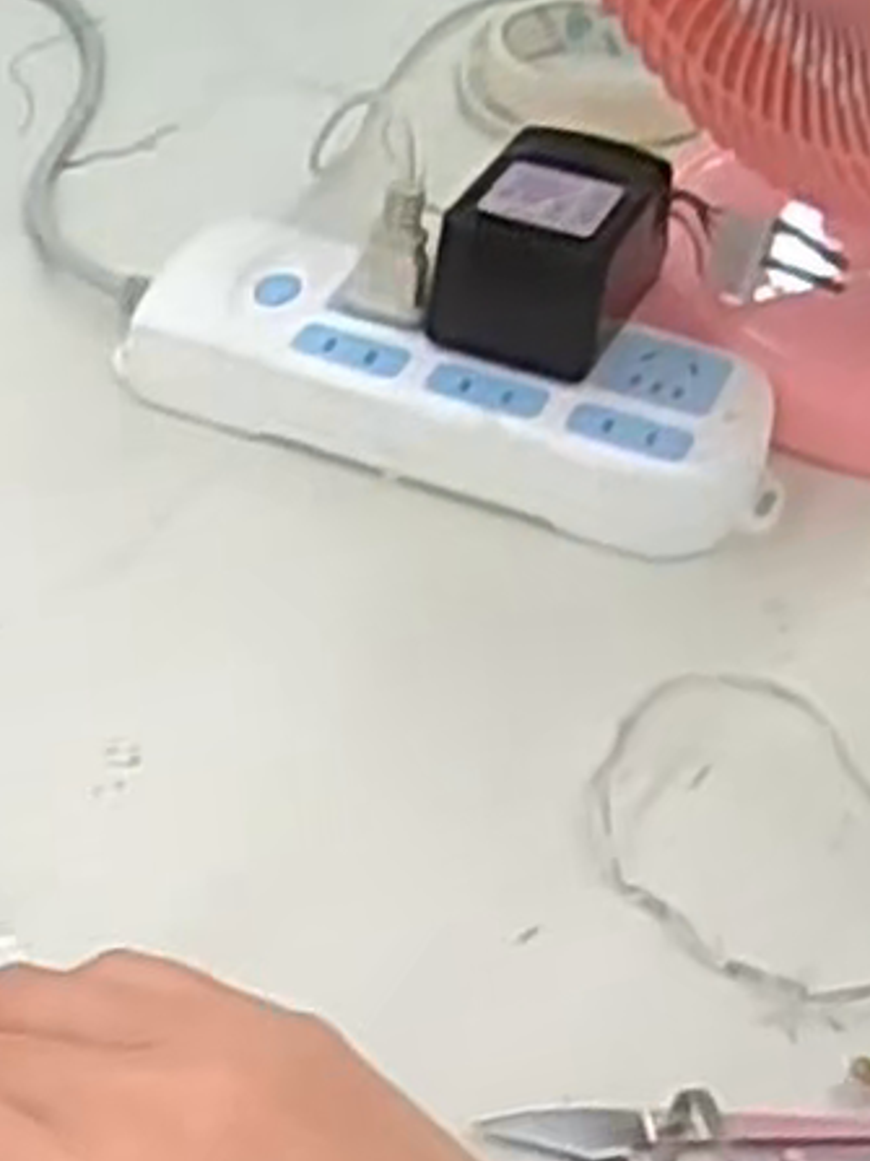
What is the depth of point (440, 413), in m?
0.534
